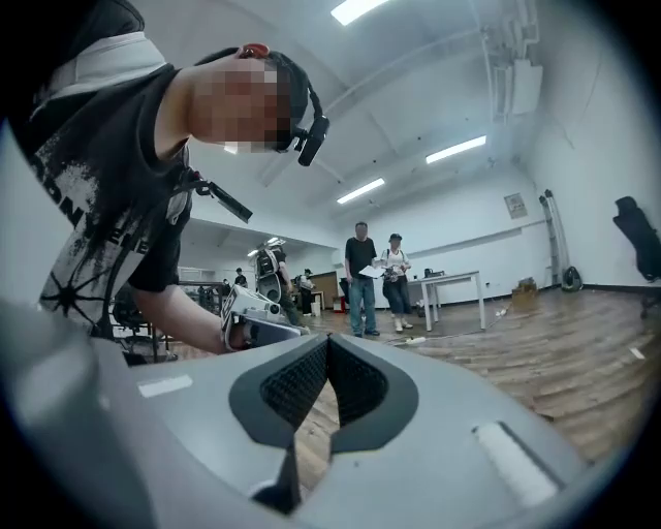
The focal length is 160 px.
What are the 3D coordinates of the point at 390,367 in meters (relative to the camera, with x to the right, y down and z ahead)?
(0.028, 0.049, 0.059)

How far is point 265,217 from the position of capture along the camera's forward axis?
365.4cm

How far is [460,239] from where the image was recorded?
344.0cm

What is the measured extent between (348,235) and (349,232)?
0.268ft

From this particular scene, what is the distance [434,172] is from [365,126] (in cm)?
247.2

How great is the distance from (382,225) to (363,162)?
2090 millimetres

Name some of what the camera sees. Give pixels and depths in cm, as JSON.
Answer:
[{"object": "table", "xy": [454, 281], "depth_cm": 194.5}]

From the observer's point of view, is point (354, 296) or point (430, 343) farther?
point (354, 296)

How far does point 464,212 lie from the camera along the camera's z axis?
3329mm

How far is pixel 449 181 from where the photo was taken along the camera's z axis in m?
3.493

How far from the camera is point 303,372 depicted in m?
0.072

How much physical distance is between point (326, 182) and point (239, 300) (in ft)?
13.737

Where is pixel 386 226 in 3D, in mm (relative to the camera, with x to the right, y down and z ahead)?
(1804, -1006, 4686)

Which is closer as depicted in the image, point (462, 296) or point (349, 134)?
point (349, 134)

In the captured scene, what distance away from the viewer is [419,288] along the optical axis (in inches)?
140.80

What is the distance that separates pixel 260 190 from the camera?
3.566 meters

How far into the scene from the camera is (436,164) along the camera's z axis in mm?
3281

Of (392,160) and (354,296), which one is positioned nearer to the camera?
(354,296)
